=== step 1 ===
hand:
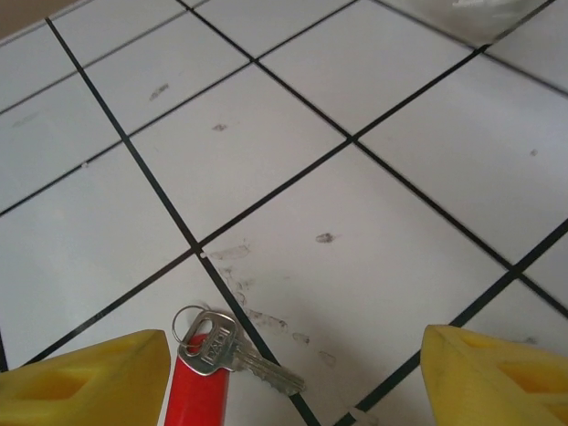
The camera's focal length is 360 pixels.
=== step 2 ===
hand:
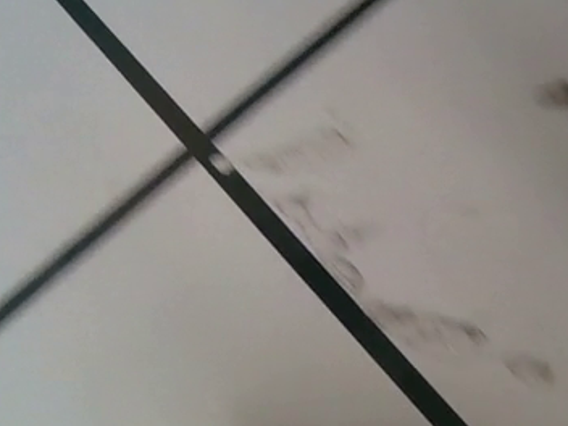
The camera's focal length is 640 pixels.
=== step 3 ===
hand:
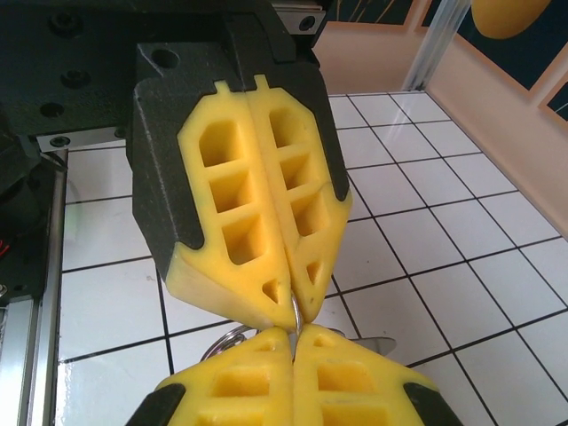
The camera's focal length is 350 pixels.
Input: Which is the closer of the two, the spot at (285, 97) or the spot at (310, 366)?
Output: The spot at (310, 366)
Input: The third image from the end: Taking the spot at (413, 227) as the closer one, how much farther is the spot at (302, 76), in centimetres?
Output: 6.6 cm
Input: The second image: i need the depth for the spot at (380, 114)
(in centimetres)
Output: 11.2 cm
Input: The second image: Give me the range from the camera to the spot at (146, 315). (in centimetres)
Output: 10.9 cm
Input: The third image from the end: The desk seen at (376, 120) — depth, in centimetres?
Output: 20.1 cm
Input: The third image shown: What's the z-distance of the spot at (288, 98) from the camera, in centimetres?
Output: 9.3 cm
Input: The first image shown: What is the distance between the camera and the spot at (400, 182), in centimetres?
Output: 17.7 cm
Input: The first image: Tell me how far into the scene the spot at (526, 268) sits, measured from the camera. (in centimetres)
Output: 14.6 cm
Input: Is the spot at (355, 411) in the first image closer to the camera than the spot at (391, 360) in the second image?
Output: No
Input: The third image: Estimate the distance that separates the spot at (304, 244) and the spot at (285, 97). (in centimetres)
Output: 3.9 cm
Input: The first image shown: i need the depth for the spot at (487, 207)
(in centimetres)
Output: 16.2 cm
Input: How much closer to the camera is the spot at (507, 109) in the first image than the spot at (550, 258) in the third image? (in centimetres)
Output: 32.6 cm
